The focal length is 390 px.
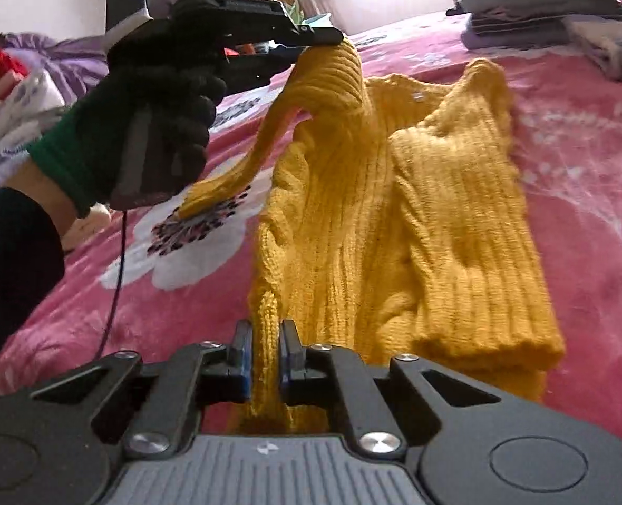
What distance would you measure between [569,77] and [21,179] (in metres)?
0.519

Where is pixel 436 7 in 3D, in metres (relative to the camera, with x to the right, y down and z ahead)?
(1.122, -2.040, 2.735)

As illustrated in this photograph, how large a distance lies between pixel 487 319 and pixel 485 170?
0.121 metres

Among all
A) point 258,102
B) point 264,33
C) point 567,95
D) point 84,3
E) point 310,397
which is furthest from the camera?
point 84,3

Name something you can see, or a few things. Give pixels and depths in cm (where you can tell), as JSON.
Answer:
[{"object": "bed", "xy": [611, 175]}, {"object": "yellow sweater", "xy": [400, 206], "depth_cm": 21.7}]

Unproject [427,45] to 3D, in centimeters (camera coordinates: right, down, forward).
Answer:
(22.4, -37.4, 62.8)

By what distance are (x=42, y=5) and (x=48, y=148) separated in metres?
1.894

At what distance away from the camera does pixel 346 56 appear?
10.38 inches

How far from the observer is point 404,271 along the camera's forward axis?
0.620ft

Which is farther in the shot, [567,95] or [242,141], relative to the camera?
[242,141]

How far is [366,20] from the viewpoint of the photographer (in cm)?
301.7

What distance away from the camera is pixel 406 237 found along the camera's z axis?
0.203m

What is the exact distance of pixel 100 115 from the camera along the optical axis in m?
0.210

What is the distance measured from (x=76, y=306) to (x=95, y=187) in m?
0.185

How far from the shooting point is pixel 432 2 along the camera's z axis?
2.720m

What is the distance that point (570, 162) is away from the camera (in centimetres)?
24.2

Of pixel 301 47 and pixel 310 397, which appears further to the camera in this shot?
pixel 301 47

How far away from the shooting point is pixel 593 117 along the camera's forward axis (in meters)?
0.268
